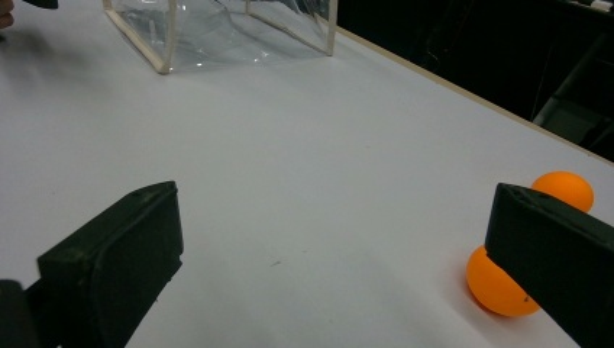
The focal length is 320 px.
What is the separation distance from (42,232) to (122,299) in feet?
0.482

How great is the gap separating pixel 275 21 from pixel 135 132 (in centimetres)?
38.2

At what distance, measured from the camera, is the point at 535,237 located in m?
0.075

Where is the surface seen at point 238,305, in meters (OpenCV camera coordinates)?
(-0.034, 0.065, 0.155)

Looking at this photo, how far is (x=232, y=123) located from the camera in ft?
0.907

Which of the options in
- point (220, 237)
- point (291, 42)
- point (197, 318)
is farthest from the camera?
point (291, 42)

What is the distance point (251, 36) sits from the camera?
462 millimetres

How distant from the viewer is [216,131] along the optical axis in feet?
0.868

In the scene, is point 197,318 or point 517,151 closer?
point 197,318

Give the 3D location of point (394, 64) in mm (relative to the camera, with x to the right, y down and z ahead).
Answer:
(137, -170, 489)

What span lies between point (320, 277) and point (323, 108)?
20.2 cm

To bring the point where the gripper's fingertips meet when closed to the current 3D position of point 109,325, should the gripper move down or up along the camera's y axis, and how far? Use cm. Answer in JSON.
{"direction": "down", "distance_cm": 2.1}

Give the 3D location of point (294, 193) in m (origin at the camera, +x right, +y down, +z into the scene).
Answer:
(-0.008, 0.014, 0.224)

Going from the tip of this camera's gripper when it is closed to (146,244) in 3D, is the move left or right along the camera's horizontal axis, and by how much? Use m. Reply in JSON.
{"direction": "left", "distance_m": 0.044}

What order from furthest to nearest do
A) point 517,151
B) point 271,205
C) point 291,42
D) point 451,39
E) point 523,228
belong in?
point 451,39
point 291,42
point 517,151
point 271,205
point 523,228

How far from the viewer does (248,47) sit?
1.397 ft

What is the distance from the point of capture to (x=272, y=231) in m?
0.194

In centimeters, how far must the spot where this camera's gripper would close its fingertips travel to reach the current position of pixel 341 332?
8.4

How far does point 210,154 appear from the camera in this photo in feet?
0.788

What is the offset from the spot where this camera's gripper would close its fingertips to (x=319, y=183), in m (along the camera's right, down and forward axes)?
(0.001, 0.001, 0.125)

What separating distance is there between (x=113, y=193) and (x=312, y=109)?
0.198 metres

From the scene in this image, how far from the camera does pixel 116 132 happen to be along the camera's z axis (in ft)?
0.783

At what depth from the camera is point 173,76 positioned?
325 mm

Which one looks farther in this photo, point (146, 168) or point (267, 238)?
point (146, 168)

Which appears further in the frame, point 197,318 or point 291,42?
point 291,42

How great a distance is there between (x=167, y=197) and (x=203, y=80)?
28.4cm

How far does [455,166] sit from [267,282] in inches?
8.33
